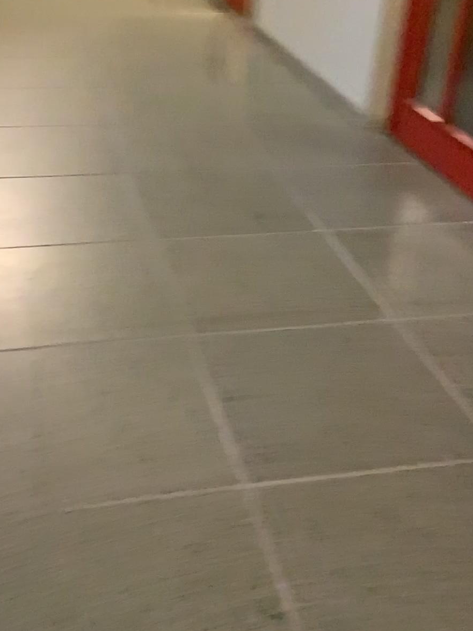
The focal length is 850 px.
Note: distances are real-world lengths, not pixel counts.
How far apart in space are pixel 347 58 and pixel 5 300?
2689 mm

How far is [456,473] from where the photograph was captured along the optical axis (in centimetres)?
217

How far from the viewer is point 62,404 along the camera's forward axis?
230cm

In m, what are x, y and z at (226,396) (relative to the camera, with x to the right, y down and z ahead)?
(-0.03, 0.22, 2.39)

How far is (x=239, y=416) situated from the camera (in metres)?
2.31

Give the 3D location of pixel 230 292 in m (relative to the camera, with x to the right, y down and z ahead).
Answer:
(-0.02, -0.08, 2.89)

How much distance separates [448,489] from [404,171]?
219 cm

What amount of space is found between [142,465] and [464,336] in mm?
1177

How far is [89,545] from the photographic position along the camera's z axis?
1.88 m

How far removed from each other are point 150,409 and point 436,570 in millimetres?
838

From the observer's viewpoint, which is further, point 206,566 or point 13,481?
point 13,481

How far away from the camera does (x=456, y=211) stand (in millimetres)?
3628

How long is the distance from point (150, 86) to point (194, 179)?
140cm

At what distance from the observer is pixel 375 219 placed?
11.4 feet

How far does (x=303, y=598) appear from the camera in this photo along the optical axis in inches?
70.9

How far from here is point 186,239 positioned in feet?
10.5

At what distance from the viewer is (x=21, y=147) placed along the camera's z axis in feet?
12.9

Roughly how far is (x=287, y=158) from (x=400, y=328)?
1507 mm

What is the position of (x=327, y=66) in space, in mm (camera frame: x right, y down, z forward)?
(531, -1447, 4880)
